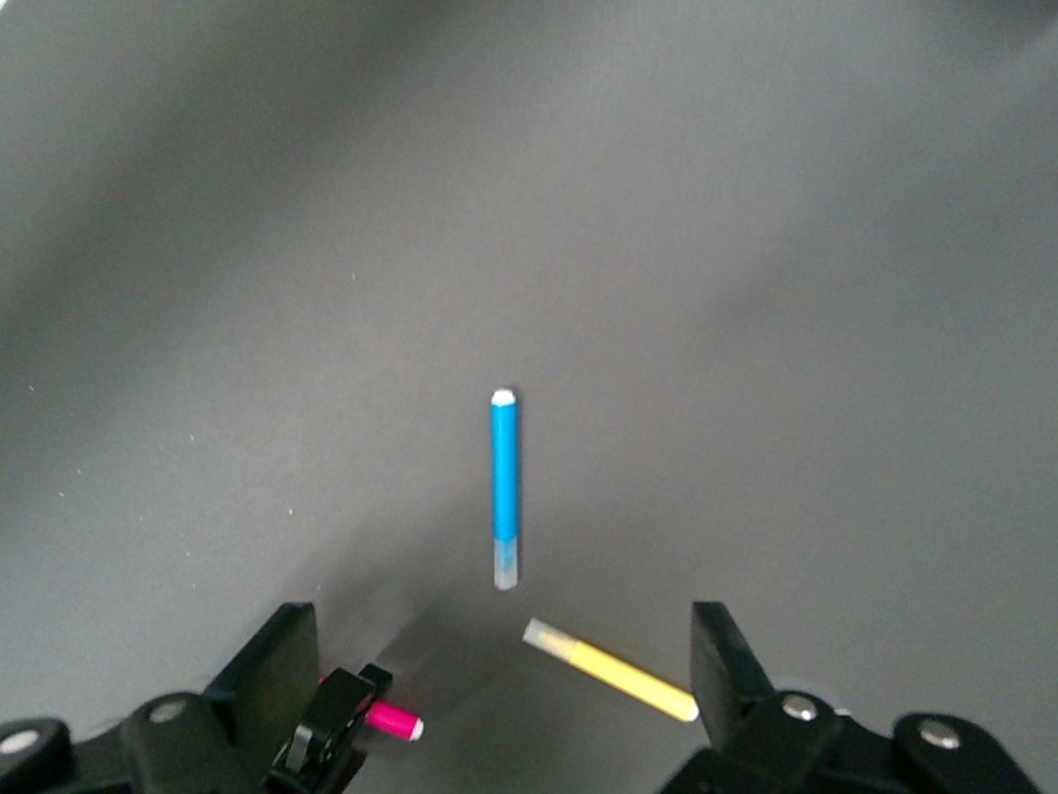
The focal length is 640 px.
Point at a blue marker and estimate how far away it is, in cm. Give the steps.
Location: (505, 406)
Edges: (504, 389), (507, 589)
Size in pixels = sqrt((507 - 504)^2 + (589 - 389)^2) = 200 px
Real size ≈ 13.8 cm
Distance = focal length * real size / size in pixels = 640 * 13.8 / 200 = 44.2 cm
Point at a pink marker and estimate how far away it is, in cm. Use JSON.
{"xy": [387, 718], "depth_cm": 44.4}
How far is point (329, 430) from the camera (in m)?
0.422
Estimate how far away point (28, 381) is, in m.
0.426
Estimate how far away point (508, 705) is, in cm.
45.4
